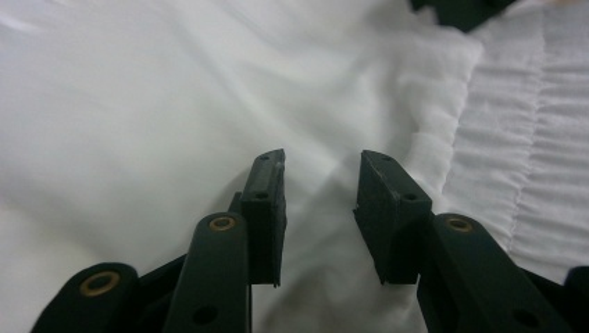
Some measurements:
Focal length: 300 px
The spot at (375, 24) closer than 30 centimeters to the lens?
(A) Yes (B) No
(A) Yes
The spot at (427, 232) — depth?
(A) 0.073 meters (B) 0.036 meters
(A) 0.073 meters
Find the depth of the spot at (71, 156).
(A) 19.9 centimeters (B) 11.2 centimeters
(B) 11.2 centimeters
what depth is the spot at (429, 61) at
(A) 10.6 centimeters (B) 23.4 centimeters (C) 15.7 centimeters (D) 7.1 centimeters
(C) 15.7 centimeters
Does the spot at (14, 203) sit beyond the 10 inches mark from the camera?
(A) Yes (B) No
(B) No
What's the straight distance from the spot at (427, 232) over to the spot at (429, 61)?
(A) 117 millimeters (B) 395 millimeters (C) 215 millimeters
(A) 117 millimeters
